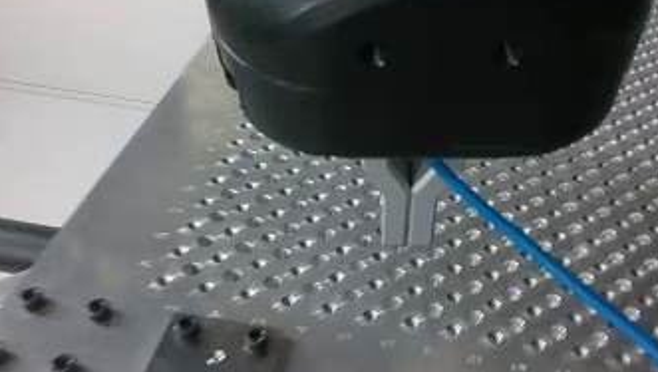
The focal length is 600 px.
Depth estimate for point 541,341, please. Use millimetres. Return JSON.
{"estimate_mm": 280}

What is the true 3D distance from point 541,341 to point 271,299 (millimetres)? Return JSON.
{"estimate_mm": 130}

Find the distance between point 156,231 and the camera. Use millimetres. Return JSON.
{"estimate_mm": 319}

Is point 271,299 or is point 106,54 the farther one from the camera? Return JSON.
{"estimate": "point 106,54"}

